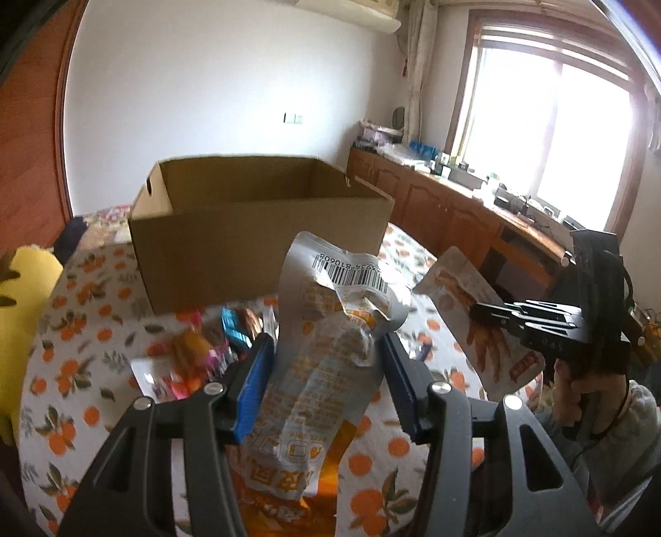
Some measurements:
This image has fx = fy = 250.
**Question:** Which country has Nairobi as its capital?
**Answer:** Kenya

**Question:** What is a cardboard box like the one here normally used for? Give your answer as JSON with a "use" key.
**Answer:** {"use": "storing, packing or shipping items"}

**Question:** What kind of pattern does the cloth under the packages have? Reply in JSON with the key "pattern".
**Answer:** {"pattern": "orange fruits and leaves on a white background"}

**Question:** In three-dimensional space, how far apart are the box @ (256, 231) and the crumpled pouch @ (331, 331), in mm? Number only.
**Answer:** 172

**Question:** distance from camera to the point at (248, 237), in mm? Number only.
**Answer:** 243

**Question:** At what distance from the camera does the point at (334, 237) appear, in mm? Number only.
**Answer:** 303

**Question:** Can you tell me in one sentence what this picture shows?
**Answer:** A black gripper holds a shiny snack-like package above a patterned cloth with an open cardboard box and other packets, while a person's hand holds another gripper device on the right in a bright room.

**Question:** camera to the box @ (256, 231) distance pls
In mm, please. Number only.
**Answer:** 245

